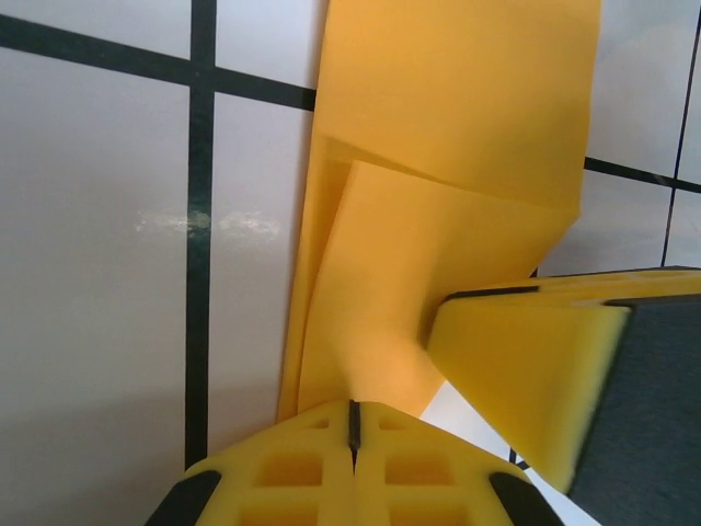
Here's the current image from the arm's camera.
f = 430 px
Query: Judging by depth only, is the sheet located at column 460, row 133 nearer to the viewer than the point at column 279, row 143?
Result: no
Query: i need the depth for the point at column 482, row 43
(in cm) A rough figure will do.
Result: 10 centimetres
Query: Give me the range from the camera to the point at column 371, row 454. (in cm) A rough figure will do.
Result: 7 centimetres
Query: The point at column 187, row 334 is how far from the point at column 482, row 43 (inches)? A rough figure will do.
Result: 4 inches
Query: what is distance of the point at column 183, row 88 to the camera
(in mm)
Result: 68 millimetres
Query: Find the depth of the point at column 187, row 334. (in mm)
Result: 73 millimetres
